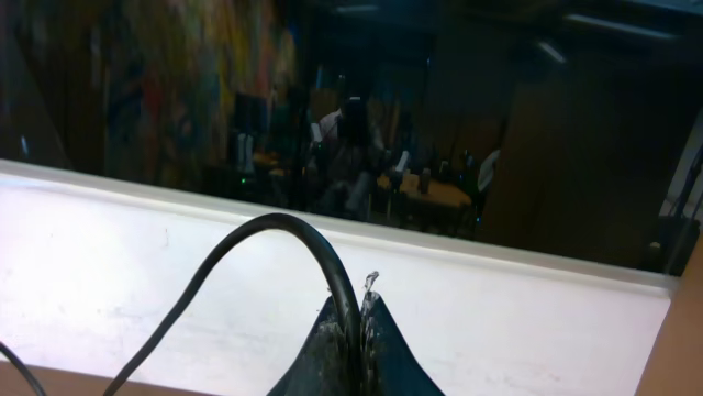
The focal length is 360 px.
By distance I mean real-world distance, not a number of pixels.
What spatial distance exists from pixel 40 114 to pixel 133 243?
32.8cm

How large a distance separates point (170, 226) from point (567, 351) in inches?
29.14

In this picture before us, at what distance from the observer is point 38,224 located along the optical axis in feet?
1.97

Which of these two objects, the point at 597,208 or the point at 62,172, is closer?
the point at 62,172

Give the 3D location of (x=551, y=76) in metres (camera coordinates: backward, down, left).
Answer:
(-0.625, -0.211, -0.361)

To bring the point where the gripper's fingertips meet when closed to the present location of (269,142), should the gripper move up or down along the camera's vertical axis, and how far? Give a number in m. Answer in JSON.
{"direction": "up", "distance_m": 0.136}

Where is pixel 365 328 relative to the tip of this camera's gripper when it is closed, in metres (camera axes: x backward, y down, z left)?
(0.017, -0.006, -0.004)

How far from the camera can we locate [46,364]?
0.67 meters

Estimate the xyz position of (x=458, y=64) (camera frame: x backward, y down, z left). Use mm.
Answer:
(-627, -232, -195)

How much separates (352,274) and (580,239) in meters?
0.46

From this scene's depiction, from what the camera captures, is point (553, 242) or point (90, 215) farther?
point (553, 242)

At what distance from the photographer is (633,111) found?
2.077 ft

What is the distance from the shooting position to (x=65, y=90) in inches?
25.96

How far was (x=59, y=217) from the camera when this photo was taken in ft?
1.96

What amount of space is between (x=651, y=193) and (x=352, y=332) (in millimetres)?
821

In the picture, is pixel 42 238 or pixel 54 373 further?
pixel 54 373

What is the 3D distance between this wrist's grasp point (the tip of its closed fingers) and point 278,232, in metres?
0.51

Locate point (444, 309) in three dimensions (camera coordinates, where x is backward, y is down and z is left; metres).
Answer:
(-0.629, 0.201, -0.170)

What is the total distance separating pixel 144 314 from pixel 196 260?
153 millimetres

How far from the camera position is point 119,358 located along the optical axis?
66.7 centimetres

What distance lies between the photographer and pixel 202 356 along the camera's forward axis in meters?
0.66

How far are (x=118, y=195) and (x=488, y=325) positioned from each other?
0.68 m

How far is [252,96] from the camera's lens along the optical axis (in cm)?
65.2

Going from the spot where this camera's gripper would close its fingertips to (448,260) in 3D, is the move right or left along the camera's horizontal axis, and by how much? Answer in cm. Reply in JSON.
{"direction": "right", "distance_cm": 17.1}

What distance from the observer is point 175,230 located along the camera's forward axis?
0.60 m
